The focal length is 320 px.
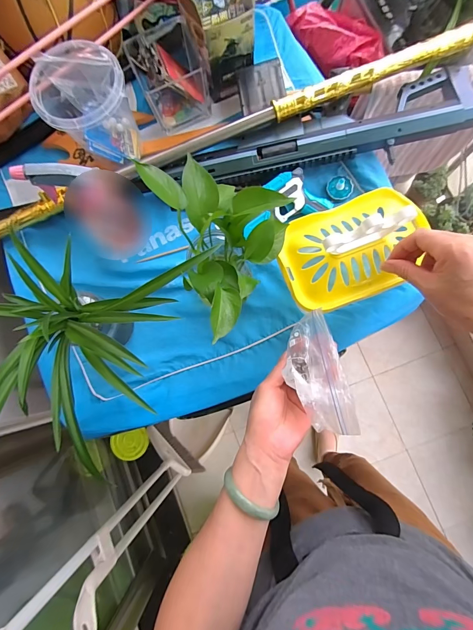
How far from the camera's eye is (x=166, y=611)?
30.8 centimetres

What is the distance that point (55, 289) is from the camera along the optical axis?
1.215 ft

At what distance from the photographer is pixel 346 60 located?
22.85 inches

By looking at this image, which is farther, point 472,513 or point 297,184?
point 472,513

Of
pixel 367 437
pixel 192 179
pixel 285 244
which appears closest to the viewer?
pixel 192 179

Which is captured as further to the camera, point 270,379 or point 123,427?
point 123,427

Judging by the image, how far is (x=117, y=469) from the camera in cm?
115.2

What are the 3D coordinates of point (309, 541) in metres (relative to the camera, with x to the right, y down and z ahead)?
(0.091, 0.282, 0.397)

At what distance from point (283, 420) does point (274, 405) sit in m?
0.02

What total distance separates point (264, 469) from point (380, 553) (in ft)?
0.44

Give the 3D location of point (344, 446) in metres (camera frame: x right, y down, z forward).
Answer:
(0.410, 0.501, 1.213)

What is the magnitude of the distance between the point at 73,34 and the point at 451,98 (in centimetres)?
58.9

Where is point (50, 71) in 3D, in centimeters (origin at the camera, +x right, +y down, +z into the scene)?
(-25.3, -33.1, 43.3)

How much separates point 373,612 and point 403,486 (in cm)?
118.4

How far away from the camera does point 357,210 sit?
40.4 cm

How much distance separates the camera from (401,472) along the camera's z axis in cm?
121.0

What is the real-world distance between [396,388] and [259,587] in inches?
42.08

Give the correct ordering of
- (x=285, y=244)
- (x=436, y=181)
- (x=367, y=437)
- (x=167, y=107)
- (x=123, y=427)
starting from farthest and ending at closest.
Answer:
1. (x=367, y=437)
2. (x=436, y=181)
3. (x=167, y=107)
4. (x=123, y=427)
5. (x=285, y=244)

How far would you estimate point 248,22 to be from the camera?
453 millimetres

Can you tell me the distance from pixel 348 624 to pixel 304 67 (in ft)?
2.40

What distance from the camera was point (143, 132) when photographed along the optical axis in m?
0.54

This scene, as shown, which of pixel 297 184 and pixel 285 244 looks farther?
pixel 297 184

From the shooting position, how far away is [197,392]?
18.98 inches
